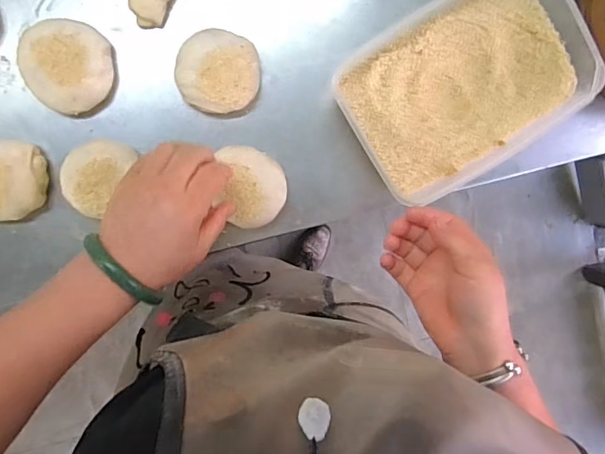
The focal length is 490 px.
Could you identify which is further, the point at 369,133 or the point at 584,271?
the point at 584,271

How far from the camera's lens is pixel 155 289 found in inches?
14.94

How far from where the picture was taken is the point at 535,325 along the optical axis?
4.376ft

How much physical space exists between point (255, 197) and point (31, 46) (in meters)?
0.234

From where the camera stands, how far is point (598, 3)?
43.5 centimetres

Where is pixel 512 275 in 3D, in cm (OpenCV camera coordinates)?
(58.9, 13.5, 131.7)

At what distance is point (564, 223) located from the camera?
50.53 inches

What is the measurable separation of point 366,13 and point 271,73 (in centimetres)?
11.4

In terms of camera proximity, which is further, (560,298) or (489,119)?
(560,298)

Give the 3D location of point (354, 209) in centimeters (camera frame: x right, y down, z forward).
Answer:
(5.6, -1.9, 50.6)

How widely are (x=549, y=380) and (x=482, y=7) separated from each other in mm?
1267

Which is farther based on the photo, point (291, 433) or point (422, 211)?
point (422, 211)

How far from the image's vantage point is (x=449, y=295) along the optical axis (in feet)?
1.203

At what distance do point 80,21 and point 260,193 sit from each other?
22.3cm

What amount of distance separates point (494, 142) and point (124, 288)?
0.346 metres

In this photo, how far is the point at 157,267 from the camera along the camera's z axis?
0.376 meters

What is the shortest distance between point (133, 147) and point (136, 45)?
0.096m

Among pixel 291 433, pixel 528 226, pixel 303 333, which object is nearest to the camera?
pixel 291 433

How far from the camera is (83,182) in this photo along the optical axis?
45.4cm

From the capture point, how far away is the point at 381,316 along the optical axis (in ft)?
1.639

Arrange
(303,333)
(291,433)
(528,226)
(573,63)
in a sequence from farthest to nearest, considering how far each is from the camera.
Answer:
(528,226)
(573,63)
(303,333)
(291,433)

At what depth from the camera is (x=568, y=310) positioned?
52.25 inches

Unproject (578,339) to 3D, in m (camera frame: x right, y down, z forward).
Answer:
(0.798, 0.325, 1.346)
